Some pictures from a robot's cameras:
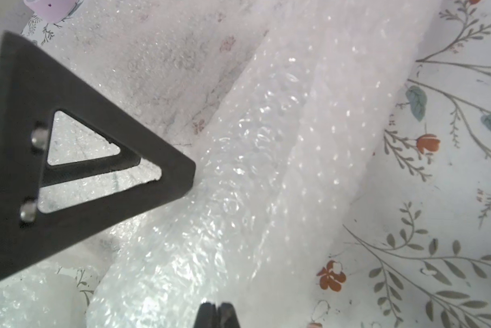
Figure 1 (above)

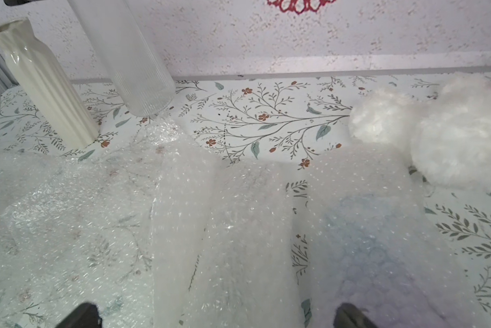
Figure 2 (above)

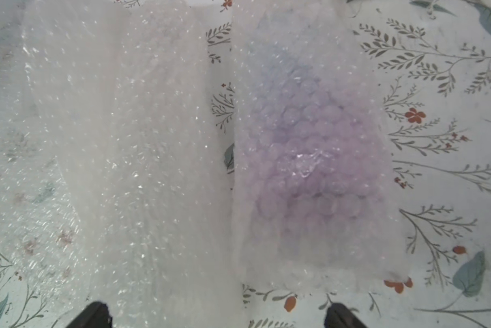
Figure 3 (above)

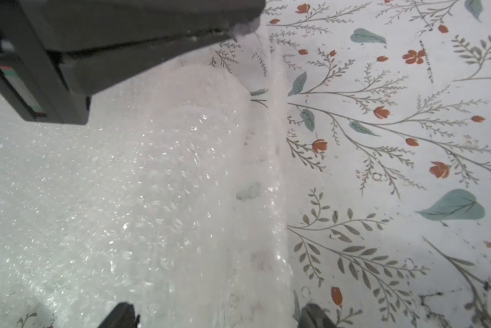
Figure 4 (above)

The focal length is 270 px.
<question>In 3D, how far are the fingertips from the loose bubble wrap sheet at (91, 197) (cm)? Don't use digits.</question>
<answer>Twenty-one centimetres</answer>
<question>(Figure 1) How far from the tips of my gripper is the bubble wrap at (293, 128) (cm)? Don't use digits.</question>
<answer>Eight centimetres</answer>
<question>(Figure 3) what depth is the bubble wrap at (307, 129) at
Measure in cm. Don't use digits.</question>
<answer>Fourteen centimetres</answer>
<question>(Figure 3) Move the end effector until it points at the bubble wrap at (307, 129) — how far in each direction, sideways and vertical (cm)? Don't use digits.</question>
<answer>Five centimetres right, four centimetres up</answer>
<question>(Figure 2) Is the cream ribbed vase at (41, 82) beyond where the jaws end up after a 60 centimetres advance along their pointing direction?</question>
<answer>No</answer>
